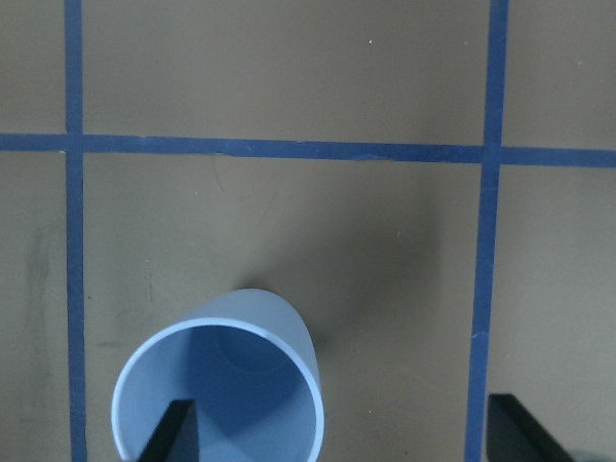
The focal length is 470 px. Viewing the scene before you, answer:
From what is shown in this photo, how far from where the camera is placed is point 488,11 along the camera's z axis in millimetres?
253

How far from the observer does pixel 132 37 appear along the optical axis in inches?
10.35

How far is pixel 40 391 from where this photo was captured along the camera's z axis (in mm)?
286

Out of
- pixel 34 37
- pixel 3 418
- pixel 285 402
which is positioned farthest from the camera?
pixel 3 418

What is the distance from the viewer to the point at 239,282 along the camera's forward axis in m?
0.28

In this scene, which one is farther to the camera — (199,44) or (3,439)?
(3,439)

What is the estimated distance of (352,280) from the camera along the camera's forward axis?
0.891ft

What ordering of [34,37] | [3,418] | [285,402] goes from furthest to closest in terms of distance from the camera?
[3,418]
[34,37]
[285,402]

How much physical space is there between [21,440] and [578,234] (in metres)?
0.35

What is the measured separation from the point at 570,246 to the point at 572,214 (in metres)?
0.02

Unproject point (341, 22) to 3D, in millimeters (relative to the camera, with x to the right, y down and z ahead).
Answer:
(18, -113, 257)

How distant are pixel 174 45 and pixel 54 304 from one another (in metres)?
0.17

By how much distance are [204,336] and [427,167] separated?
0.16 metres

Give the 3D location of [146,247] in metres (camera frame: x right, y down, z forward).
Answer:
(-0.094, 0.010, 0.275)

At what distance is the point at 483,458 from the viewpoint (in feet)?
0.91

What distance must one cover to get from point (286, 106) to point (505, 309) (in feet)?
0.55

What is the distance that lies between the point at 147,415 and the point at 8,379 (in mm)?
147

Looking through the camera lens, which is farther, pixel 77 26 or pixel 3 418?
pixel 3 418

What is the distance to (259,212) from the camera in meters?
0.27

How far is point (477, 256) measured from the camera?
0.27 m

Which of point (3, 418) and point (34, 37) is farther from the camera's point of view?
point (3, 418)

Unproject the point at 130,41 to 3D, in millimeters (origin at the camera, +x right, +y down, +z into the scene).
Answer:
(-98, -105, 263)

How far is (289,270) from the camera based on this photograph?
27.3 centimetres
